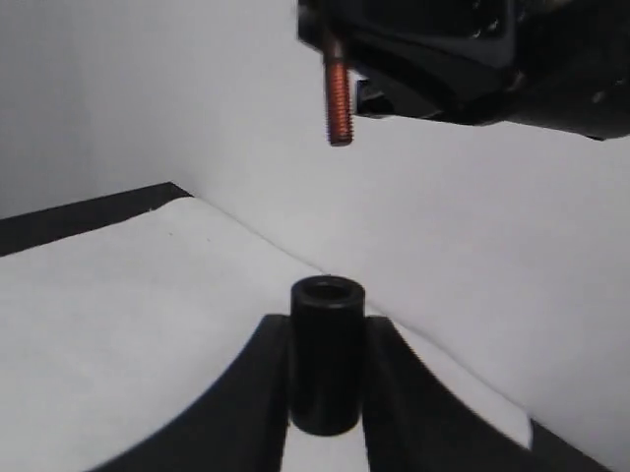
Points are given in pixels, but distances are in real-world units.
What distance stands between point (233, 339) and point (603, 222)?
1.371ft

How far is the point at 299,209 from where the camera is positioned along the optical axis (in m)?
0.702

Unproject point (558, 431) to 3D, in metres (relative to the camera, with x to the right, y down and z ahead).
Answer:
(0.307, 0.274, 0.621)

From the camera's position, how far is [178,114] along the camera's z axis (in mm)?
750

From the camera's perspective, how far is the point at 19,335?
43.8cm

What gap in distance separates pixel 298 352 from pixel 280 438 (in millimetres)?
18

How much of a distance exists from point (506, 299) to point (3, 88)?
936 mm

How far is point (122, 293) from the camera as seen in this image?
53.9cm

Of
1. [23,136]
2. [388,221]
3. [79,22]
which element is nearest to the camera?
[388,221]

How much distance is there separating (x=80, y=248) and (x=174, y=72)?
0.300m

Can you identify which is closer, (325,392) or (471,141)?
(325,392)

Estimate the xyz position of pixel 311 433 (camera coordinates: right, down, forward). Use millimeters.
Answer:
(-1, 50, 111)

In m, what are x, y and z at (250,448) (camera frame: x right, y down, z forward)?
(-0.009, 0.031, 0.065)

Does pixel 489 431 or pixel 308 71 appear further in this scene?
pixel 308 71

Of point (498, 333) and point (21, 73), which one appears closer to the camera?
point (498, 333)

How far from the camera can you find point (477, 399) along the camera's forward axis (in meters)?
0.626

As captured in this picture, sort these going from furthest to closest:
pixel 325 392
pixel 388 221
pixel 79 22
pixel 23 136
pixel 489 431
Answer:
pixel 23 136 > pixel 79 22 > pixel 388 221 > pixel 325 392 > pixel 489 431

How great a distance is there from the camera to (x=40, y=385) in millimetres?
403

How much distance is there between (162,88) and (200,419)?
744 mm

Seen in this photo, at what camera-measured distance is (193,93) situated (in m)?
0.724

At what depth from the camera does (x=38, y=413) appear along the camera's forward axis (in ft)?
1.253

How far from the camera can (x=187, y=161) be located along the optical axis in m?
0.775

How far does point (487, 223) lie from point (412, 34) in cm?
45.4
